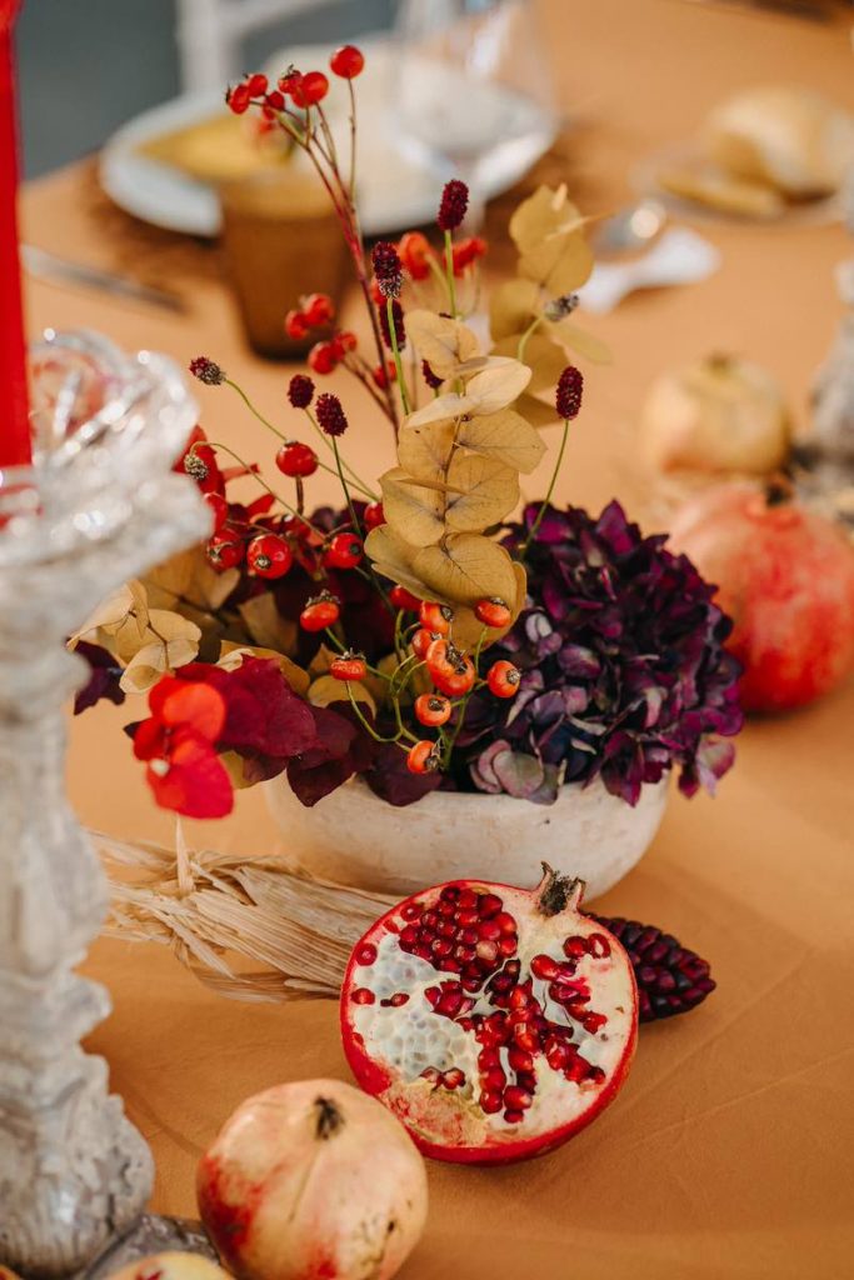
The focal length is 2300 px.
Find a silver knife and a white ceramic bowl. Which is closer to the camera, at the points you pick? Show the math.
Silver knife: pixel (94, 278), depth ≈ 129.7 cm
White ceramic bowl: pixel (465, 835), depth ≈ 84.7 cm
Comparison: 84.7 < 129.7
Answer: white ceramic bowl
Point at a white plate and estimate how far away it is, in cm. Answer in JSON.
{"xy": [376, 160], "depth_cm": 139.3}
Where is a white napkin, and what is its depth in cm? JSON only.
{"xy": [652, 269], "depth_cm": 134.1}
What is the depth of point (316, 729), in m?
0.81
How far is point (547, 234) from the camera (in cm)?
85.9
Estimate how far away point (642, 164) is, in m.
1.47
